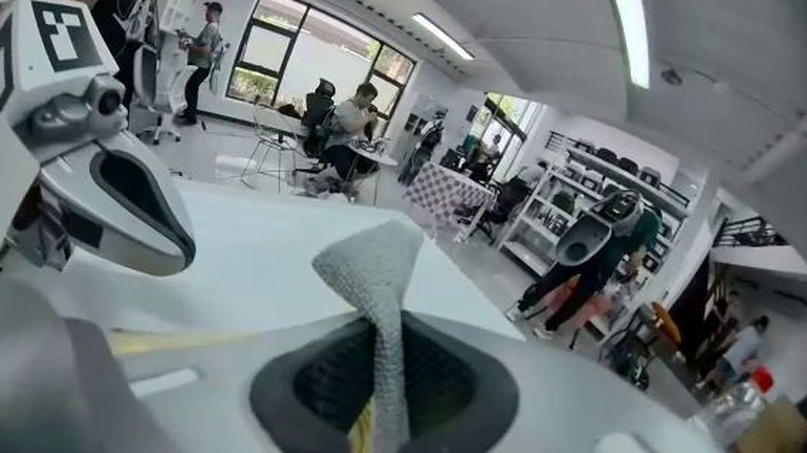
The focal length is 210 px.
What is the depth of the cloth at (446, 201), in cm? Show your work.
Real size ~ 56.9 cm
Edges: (436, 219), (462, 175)
Size in the image = sqrt((462 - 436)**2 + (219 - 175)**2) = 51 px
Depth = focal length * real size / size in the image = 210 * 56.9 / 51 = 234.3 cm
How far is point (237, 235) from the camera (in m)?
0.28
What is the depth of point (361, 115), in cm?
220.4
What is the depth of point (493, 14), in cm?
211.6
